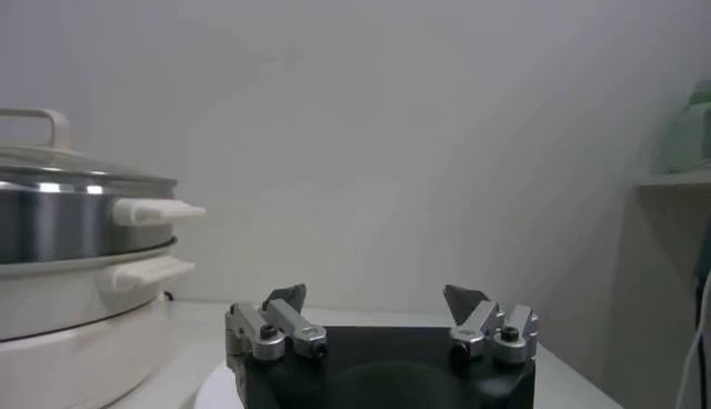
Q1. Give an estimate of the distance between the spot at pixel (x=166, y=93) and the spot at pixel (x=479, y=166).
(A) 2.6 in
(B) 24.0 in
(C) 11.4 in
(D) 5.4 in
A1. B

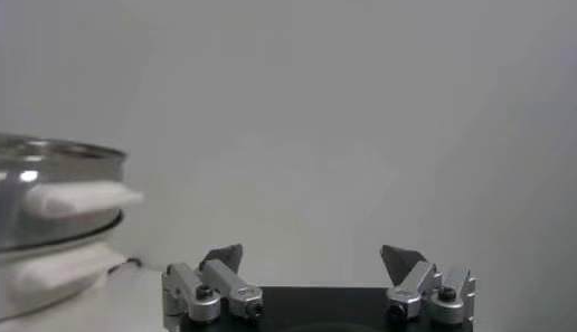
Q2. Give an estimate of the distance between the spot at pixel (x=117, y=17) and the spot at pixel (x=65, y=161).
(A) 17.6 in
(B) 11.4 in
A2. A

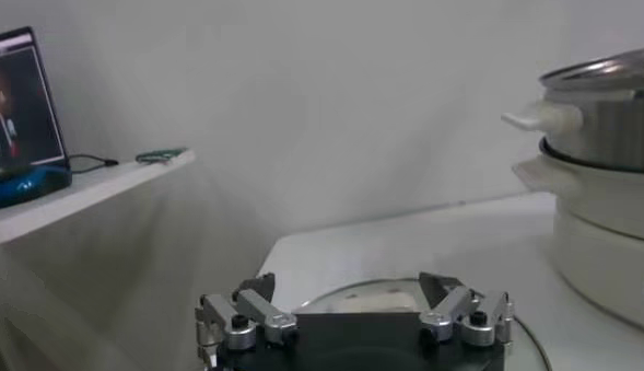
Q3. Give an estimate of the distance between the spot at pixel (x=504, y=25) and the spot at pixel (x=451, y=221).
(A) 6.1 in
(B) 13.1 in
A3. B

